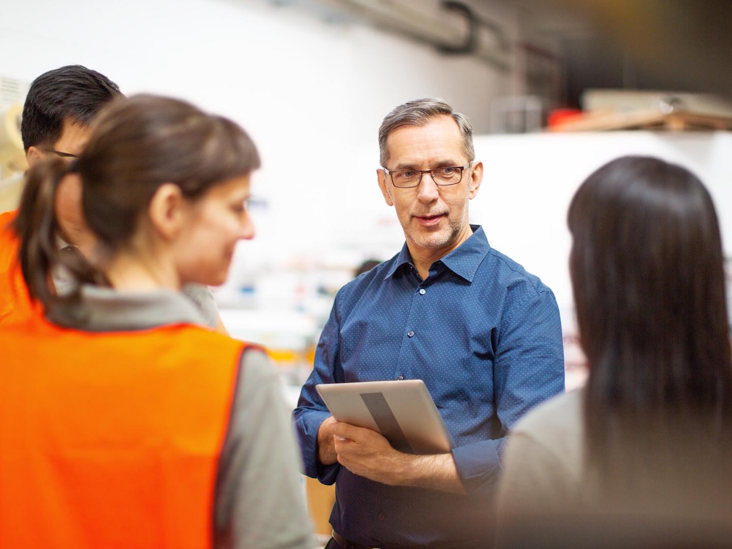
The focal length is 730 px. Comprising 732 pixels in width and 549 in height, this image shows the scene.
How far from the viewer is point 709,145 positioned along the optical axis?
1059 millimetres

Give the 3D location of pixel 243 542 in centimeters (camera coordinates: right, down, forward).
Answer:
(-12, 26, 72)

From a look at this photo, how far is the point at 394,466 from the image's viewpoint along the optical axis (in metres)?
1.40

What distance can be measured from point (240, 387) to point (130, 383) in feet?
0.36

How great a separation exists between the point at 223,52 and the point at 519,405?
175 inches

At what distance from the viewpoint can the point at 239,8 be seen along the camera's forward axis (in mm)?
5339

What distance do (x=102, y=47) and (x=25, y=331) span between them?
3.82 m

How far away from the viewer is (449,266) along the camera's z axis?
5.18 feet

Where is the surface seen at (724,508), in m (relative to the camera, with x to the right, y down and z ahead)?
(0.22, 0.14, 0.44)

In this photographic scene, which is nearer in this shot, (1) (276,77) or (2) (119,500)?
(2) (119,500)

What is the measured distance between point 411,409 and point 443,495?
0.92ft

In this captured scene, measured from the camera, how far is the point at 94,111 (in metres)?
1.32

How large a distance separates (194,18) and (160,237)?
463 cm

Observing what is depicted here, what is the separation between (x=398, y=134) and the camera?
5.33ft

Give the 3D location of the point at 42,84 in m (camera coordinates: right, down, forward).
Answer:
(-0.57, -0.33, 1.30)

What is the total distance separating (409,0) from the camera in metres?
6.15

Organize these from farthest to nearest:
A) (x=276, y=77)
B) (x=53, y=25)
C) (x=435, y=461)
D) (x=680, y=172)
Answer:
(x=276, y=77) → (x=53, y=25) → (x=435, y=461) → (x=680, y=172)

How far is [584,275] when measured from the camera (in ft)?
2.45

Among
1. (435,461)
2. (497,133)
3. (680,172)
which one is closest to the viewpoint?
(680,172)

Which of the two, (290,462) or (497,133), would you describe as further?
(497,133)

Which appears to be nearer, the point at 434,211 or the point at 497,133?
the point at 434,211

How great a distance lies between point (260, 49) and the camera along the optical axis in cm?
554

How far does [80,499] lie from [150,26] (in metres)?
4.38
